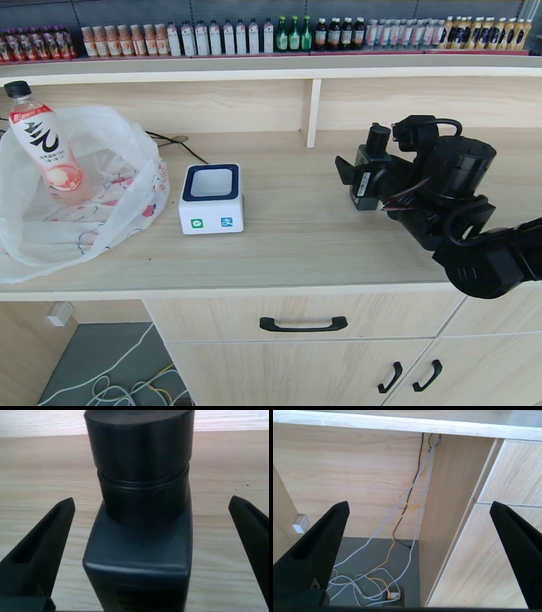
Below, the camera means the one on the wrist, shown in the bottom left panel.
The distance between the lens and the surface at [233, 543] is 17.3 centimeters.
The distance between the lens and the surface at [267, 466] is 24.9 centimeters.
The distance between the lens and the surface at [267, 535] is 8.5 centimeters.
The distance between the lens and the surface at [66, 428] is 39.4 centimeters.
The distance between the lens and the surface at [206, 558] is 16.6 centimeters.
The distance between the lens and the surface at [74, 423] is 38.6 centimeters.
